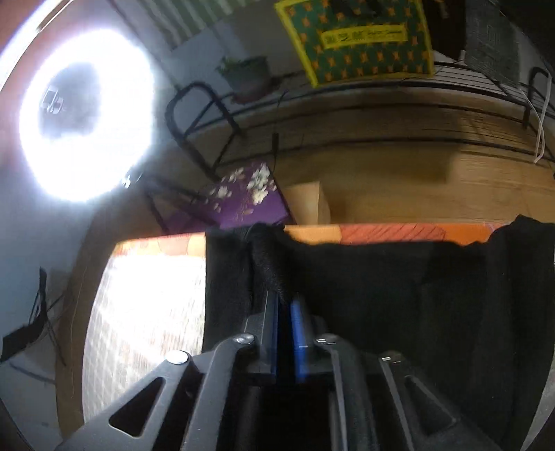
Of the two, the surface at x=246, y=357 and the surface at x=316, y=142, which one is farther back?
the surface at x=316, y=142
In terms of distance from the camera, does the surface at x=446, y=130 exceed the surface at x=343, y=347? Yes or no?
yes
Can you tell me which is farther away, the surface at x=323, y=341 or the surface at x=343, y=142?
the surface at x=343, y=142
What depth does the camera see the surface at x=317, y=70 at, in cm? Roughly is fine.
39 centimeters
